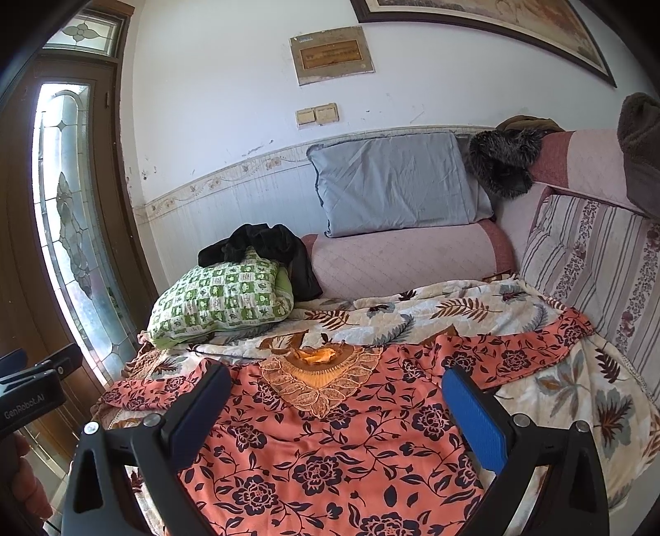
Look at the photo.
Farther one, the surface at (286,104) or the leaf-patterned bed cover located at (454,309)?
the surface at (286,104)
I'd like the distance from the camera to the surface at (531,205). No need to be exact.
26 in
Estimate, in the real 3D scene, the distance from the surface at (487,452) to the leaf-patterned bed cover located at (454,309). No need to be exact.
26 in
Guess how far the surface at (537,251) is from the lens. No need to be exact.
24 in
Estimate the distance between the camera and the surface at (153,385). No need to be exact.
21 in
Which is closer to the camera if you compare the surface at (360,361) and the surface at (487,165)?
the surface at (360,361)
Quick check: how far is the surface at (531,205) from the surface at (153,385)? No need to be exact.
52 in
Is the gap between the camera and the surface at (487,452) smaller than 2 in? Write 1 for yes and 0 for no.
0
